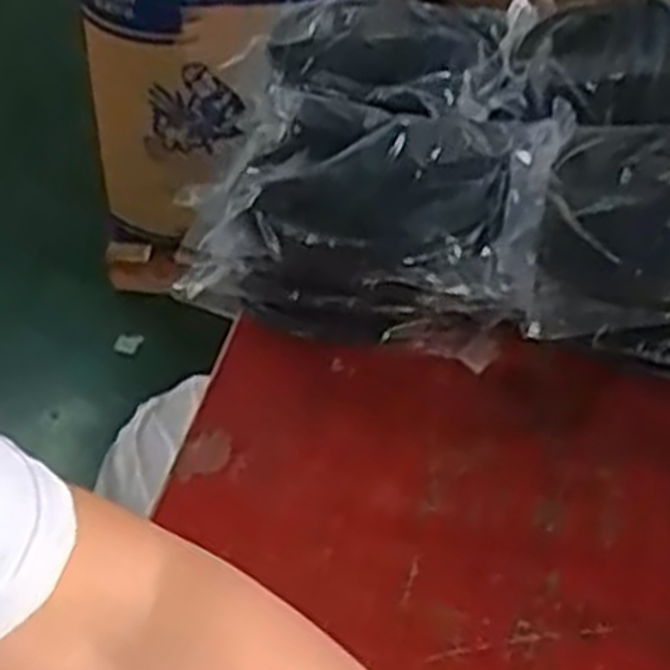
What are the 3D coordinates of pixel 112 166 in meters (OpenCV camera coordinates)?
(-0.417, -0.311, 2.058)

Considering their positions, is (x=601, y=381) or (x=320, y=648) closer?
(x=320, y=648)

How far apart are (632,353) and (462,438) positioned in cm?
16.2

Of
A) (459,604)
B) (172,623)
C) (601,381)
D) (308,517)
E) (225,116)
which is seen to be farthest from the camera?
(225,116)

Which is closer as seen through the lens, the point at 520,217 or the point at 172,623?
the point at 172,623

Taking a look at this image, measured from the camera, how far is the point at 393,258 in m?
0.90

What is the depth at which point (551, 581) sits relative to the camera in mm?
733

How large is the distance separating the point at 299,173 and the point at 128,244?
4.248ft

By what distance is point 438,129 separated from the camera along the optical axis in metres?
1.01

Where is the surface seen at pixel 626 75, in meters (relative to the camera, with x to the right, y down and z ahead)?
(0.291, -0.255, 1.127)

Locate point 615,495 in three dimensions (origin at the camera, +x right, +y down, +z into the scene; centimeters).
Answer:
(20.8, 11.9, 79.9)

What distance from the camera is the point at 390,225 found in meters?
0.91

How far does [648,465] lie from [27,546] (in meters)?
0.61

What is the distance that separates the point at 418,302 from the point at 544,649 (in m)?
0.32

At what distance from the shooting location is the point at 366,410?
865 mm

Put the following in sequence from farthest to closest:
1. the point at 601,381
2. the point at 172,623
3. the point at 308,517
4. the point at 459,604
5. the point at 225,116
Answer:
the point at 225,116, the point at 601,381, the point at 308,517, the point at 459,604, the point at 172,623

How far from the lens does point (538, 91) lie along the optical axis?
1071 millimetres

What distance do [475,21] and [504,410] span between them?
494mm

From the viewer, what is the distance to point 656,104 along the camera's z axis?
1.07 metres

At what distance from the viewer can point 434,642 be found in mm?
694

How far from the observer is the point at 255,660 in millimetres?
377

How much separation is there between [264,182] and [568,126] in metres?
0.28

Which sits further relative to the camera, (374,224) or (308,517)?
(374,224)
